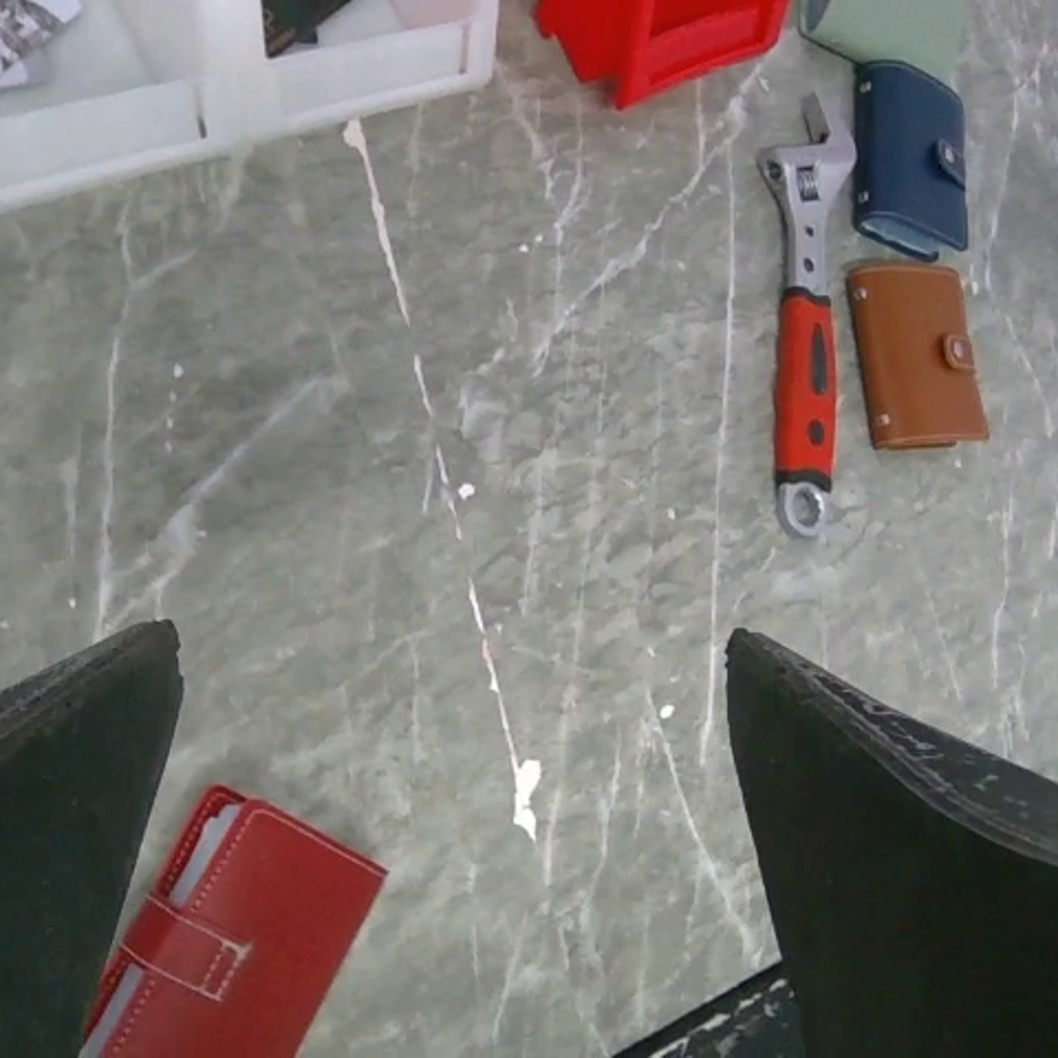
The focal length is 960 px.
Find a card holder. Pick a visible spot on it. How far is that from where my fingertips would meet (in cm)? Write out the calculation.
Where the fingertips would meet: pixel (447, 646), depth ≈ 14.9 cm
Card holder: pixel (907, 109), depth ≈ 55.8 cm
Forward = object depth - fingertip depth = 55.8 - 14.9 = 40.9 cm
Right of the fingertips ≈ 25.4 cm
Down from the fingertips ≈ -26.9 cm
Straight-line distance = √(forward² + right² + down²) = √(40.9² + 25.4² + (-26.9)²) = 55.2 cm
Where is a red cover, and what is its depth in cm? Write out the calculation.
Pixel: (225, 959)
Edges: (140, 911), (321, 1004)
Size in pixels = √((321 - 140)² + (1004 - 911)²) = 203 px
True size ≈ 7.0 cm
Depth = focal length · true size / size in pixels = 960 · 7.0 / 203 = 33.1 cm
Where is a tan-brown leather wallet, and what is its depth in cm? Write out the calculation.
Pixel: (900, 292)
Edges: (902, 264), (931, 446)
Size in pixels = √((931 - 902)² + (446 - 264)²) = 184 px
True size ≈ 10.6 cm
Depth = focal length · true size / size in pixels = 960 · 10.6 / 184 = 55.3 cm
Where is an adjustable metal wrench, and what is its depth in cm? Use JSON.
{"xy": [810, 166], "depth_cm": 52.5}
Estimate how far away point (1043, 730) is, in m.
0.58
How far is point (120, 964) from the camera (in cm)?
30.8
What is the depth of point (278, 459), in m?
0.38
